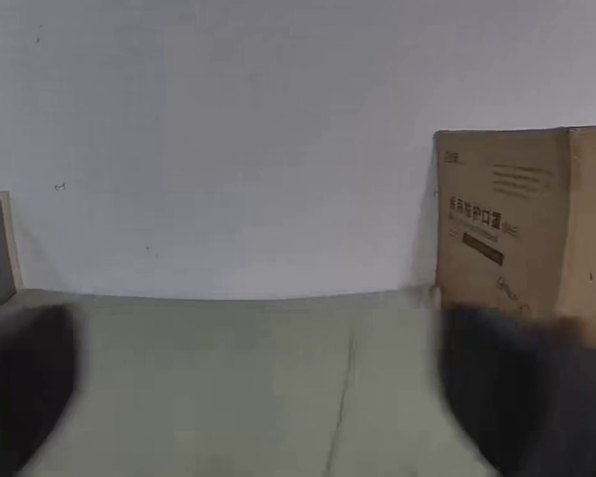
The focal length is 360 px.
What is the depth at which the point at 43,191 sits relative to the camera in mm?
1054

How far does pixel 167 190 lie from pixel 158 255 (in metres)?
0.218

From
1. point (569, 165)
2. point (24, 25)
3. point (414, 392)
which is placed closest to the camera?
point (569, 165)

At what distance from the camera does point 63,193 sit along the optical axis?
1058 millimetres

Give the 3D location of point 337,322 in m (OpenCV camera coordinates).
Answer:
(0.110, 0.234, 0.991)

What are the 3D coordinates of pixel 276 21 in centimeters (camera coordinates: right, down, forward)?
(-5.3, -64.9, 94.8)

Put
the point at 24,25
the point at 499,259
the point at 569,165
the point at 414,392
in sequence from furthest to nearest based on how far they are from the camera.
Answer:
the point at 24,25 → the point at 499,259 → the point at 414,392 → the point at 569,165

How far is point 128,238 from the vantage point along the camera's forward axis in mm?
1104

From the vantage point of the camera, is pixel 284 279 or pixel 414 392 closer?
pixel 414 392

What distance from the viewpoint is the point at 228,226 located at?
110.6cm

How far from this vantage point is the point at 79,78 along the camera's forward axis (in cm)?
95.8

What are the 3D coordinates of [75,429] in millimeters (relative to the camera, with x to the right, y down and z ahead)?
(-385, 382, 536)

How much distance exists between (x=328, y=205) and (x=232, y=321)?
0.447 metres

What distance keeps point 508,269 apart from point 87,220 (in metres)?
1.232

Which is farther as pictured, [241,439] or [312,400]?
[312,400]

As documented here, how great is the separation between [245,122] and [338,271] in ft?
1.807

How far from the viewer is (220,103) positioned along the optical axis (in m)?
1.007

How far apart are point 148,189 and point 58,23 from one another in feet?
2.279

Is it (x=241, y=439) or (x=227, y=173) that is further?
(x=227, y=173)

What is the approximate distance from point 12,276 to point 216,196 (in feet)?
2.803

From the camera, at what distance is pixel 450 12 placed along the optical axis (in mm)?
952

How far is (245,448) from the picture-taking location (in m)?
0.555

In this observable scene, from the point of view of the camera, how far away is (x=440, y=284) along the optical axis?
44.72 inches
